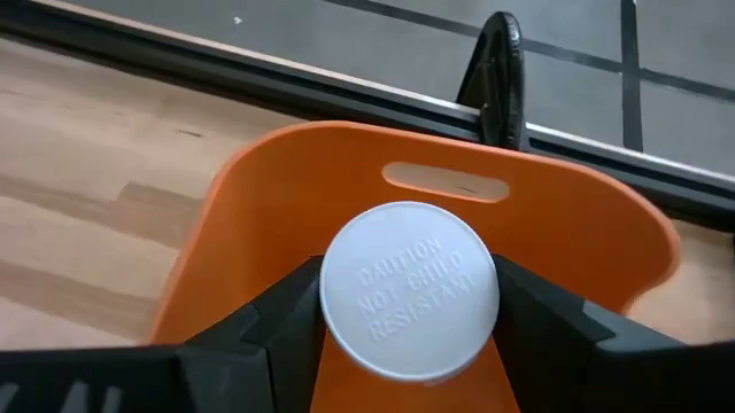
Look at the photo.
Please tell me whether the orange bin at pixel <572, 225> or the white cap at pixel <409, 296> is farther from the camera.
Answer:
the orange bin
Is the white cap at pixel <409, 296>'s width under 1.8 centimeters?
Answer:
no
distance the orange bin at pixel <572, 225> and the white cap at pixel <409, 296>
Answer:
3.4 inches
